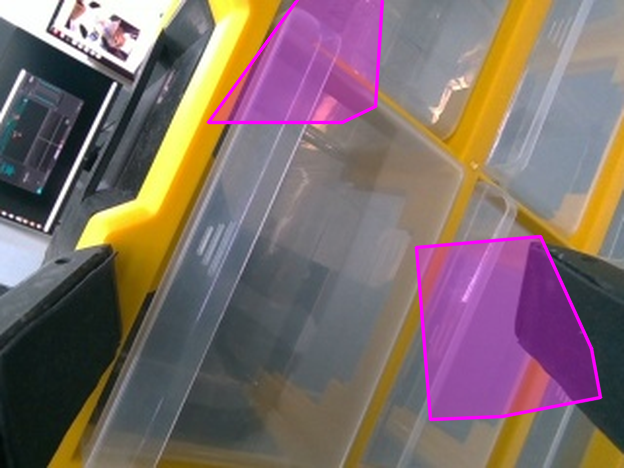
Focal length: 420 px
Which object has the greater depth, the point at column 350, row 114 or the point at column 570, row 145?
the point at column 570, row 145

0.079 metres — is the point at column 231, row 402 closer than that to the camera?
no

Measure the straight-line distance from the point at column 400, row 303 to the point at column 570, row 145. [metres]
0.116 metres

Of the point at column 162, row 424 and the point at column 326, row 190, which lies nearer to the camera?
the point at column 162, row 424

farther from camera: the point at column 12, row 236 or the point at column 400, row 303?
the point at column 12, row 236

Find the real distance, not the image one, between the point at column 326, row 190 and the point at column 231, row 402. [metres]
0.068 metres

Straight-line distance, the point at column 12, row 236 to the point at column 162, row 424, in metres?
1.315 metres

